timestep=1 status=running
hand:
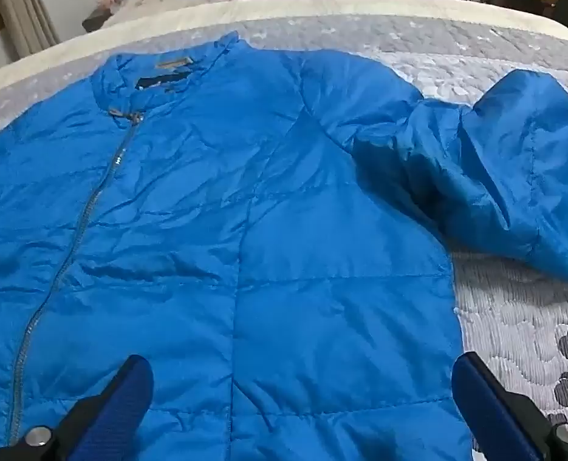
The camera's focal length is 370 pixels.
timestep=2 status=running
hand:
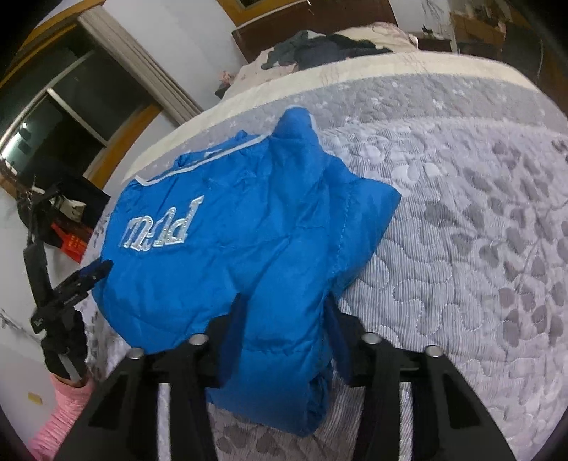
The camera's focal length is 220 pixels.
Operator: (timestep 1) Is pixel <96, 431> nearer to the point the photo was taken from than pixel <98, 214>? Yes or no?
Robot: yes
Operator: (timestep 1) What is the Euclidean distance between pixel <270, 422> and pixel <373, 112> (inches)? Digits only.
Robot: 8.8
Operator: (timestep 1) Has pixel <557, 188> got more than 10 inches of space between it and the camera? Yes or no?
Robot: no
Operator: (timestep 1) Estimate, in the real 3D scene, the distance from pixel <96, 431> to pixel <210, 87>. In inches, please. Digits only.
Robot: 12.3
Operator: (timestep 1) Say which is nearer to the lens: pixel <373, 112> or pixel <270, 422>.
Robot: pixel <270, 422>
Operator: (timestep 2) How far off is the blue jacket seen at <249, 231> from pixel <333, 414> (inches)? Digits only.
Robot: 5.6
